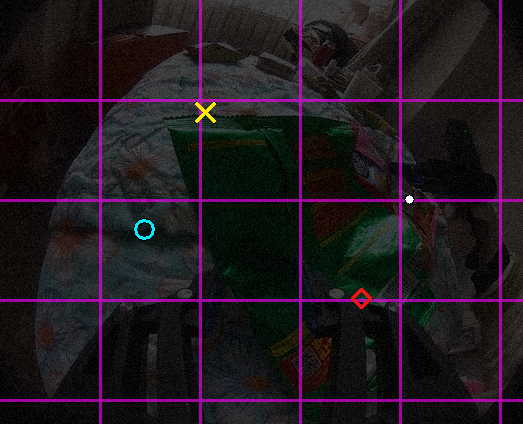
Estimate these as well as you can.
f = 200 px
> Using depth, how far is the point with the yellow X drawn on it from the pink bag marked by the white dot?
about 12 inches
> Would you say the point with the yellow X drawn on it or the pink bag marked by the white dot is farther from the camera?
the pink bag marked by the white dot
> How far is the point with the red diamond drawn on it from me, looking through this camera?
about 5 inches
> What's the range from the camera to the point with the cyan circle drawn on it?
about 4 inches
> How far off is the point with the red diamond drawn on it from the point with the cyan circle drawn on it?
about 6 inches
